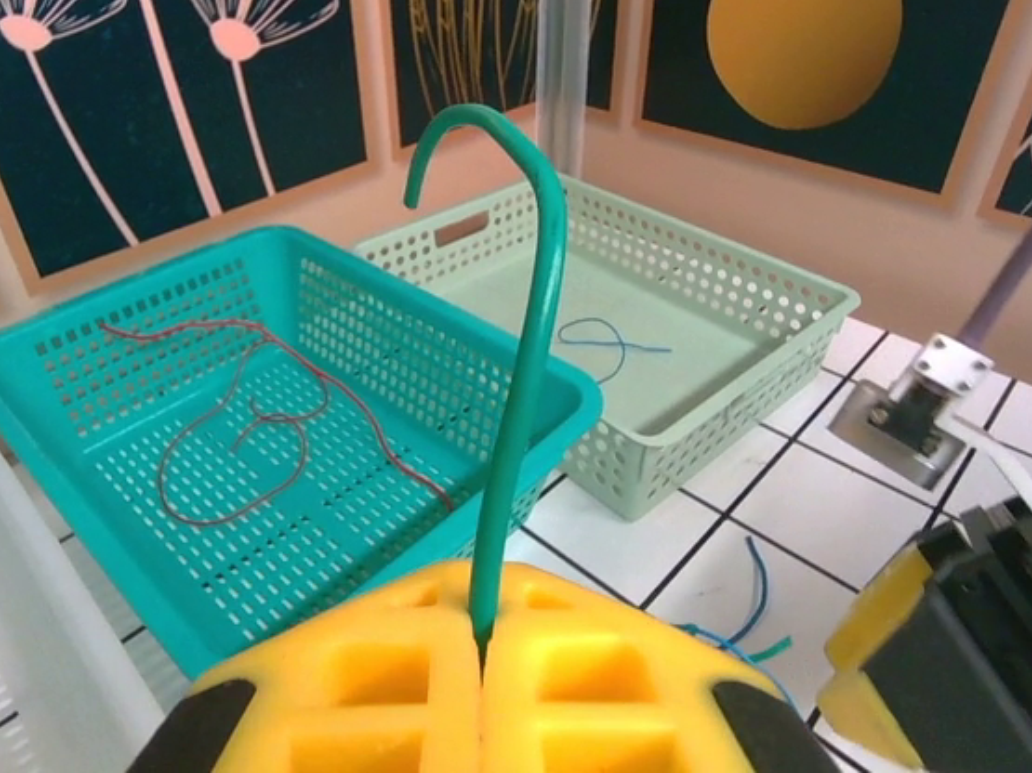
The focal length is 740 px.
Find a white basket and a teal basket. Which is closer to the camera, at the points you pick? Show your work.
White basket: at (6, 675), depth ≈ 39.2 cm
Teal basket: at (90, 402), depth ≈ 53.5 cm
Compare the depths: 39.2 < 53.5
Closer: white basket
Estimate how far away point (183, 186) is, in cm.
59.0
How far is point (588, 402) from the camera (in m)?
0.421
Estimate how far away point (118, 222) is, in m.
0.563
